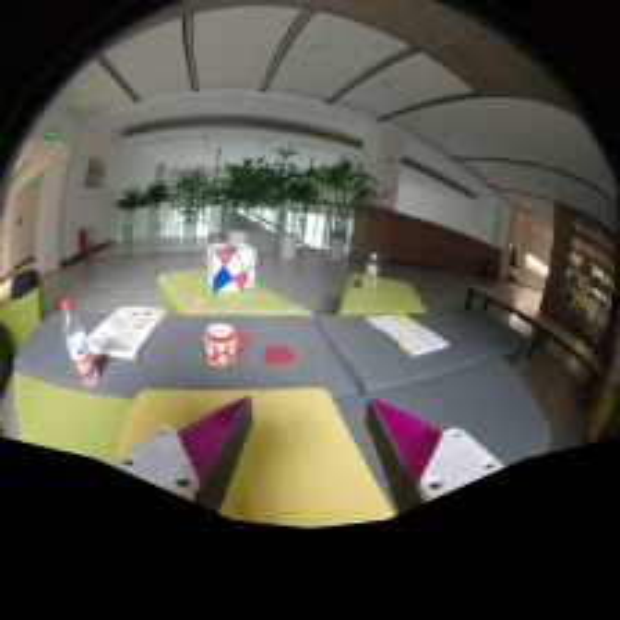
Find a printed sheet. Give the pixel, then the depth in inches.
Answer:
[408, 333], 36.4 in
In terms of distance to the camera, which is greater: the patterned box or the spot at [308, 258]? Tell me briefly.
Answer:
That's the spot at [308, 258].
